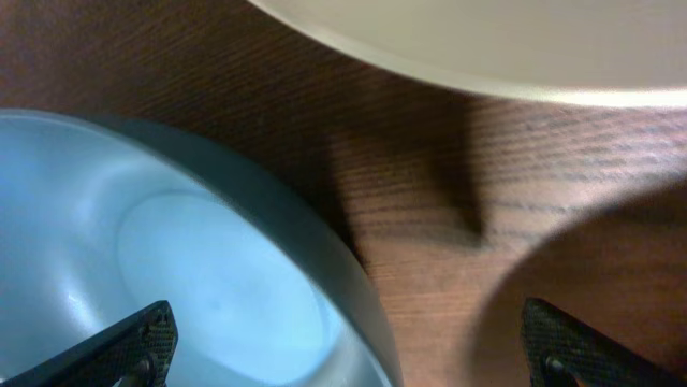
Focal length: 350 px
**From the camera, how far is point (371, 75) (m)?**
That's 0.104 m.

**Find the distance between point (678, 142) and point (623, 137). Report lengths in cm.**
About 1.2 cm apart.

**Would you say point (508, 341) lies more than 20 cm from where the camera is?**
No.

